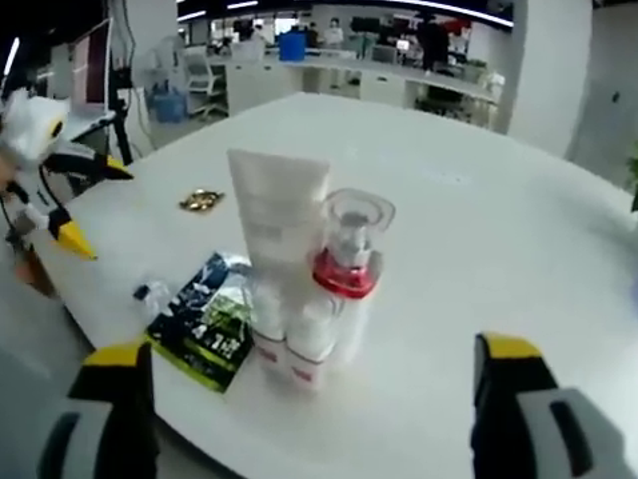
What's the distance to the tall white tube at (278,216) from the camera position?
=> Approximately 16.0 centimeters
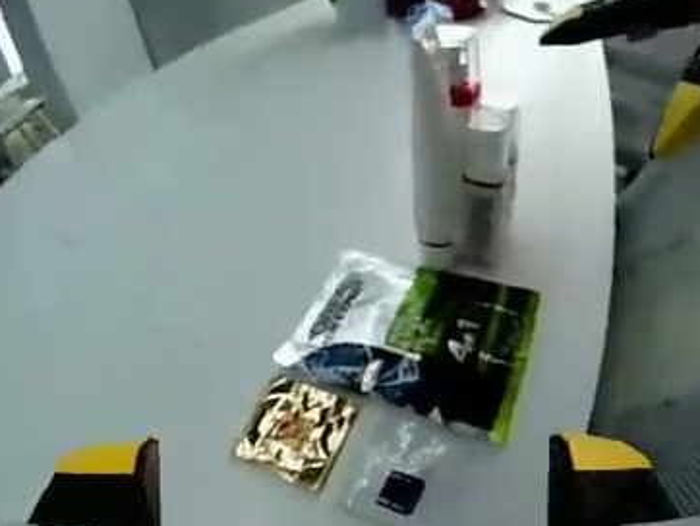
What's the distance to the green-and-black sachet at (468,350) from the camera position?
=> Approximately 25.8 centimeters
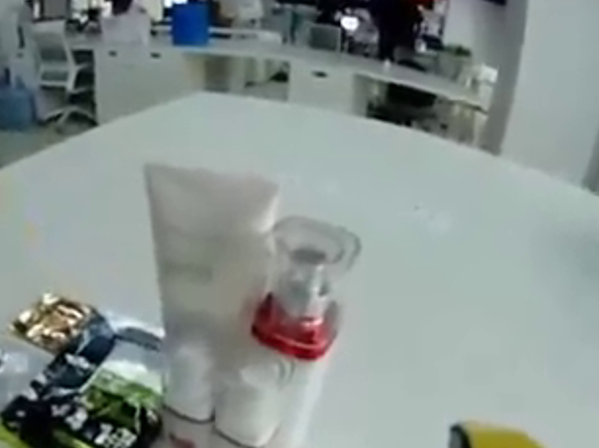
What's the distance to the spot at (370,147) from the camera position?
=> Approximately 89.1 centimeters
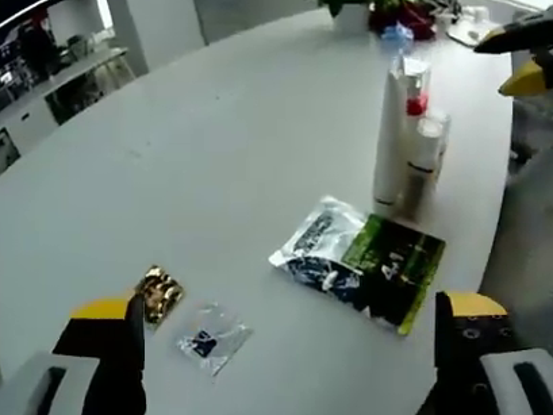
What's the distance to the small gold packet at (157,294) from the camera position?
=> Approximately 29.9 centimeters
